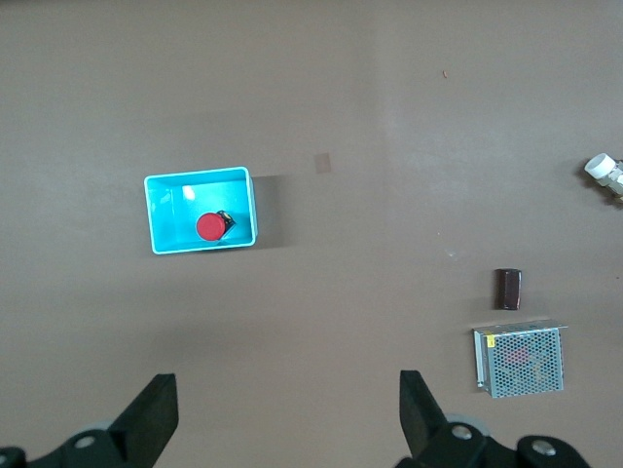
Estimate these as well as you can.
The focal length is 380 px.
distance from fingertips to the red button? 38.1 cm
